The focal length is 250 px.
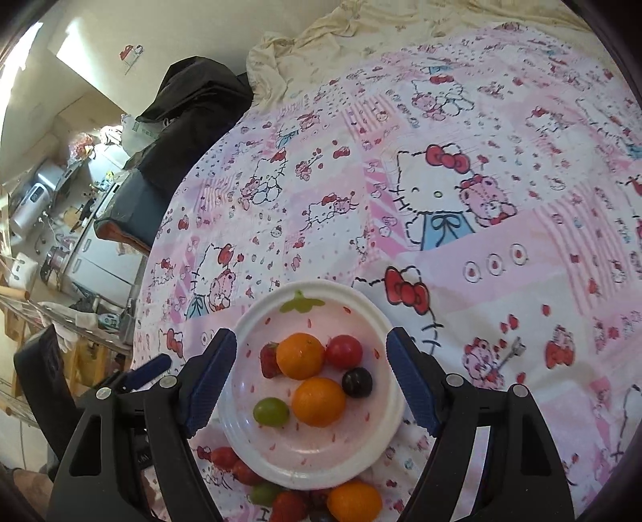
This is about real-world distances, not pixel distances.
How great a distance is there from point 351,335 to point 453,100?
1.107 feet

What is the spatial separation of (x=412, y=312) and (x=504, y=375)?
93 millimetres

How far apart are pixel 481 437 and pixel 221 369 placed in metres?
0.177

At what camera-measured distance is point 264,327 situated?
0.859ft

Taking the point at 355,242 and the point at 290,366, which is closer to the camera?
the point at 290,366

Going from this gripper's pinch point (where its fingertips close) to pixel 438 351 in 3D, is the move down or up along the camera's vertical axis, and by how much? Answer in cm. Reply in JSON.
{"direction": "down", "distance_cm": 2.7}

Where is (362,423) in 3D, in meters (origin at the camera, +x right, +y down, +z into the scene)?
(0.043, 0.128, 0.170)

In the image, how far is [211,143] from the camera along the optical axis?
2.625 feet

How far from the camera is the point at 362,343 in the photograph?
0.203 m

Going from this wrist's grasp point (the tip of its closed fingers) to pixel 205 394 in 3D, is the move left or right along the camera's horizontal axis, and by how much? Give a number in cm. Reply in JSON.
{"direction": "left", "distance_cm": 3.9}

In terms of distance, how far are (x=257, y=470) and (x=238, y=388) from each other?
0.317ft

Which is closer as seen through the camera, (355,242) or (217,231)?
(355,242)

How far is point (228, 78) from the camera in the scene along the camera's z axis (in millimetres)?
824

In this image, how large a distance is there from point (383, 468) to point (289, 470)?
0.269 feet

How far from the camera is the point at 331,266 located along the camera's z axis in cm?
24.5

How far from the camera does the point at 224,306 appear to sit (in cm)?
29.1

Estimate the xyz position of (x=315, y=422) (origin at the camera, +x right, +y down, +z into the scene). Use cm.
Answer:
(0.4, 12.1, 16.7)

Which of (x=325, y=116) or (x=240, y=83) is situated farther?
(x=240, y=83)

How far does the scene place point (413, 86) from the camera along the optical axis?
299mm

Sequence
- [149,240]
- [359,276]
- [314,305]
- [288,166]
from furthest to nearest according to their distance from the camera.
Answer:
[149,240] → [288,166] → [314,305] → [359,276]

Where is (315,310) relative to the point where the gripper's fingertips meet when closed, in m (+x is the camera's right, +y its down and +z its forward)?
(0.003, 0.007, 0.113)

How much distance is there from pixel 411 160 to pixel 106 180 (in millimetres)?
3181

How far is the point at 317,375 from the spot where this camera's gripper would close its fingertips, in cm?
8.7

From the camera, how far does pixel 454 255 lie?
0.577ft

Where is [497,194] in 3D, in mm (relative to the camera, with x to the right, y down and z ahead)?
(168, -66, 169)

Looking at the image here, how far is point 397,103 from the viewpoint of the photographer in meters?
0.299

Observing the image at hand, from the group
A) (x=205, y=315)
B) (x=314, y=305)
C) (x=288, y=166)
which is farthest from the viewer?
(x=288, y=166)
